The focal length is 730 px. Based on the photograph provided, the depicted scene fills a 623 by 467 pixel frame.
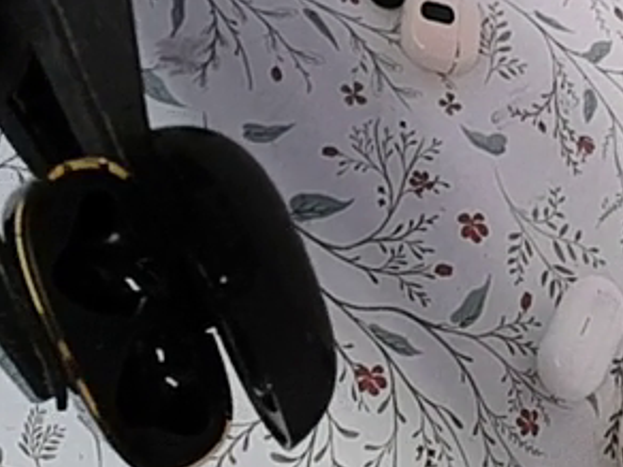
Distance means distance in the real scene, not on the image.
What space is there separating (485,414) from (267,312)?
0.897 feet

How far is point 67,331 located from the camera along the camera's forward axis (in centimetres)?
10.1

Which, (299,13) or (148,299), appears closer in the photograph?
(148,299)

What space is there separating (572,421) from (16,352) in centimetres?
32.4

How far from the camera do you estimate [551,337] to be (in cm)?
35.3

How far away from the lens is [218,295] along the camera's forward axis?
10.8cm

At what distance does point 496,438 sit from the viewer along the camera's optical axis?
350 mm

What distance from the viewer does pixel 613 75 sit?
0.421 m

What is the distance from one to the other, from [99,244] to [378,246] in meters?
0.263

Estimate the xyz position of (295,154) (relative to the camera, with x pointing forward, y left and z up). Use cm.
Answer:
(36.4, 0.8, 3.9)

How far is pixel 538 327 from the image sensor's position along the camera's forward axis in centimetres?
36.9

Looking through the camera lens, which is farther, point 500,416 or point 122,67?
point 500,416

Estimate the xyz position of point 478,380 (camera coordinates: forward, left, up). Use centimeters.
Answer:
(35.5, -8.5, -7.3)

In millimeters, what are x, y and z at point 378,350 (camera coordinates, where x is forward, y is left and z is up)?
(348, -33, -56)

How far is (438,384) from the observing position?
350mm

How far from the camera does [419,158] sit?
378mm

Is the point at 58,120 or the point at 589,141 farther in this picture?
the point at 589,141

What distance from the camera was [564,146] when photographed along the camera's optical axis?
1.312 feet

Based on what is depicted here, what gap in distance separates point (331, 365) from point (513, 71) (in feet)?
1.101

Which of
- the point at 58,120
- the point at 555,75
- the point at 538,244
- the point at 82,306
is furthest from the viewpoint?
the point at 555,75

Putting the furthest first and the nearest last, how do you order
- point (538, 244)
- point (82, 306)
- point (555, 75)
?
point (555, 75) → point (538, 244) → point (82, 306)

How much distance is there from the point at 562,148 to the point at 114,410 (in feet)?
1.145

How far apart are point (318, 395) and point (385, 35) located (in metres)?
0.315
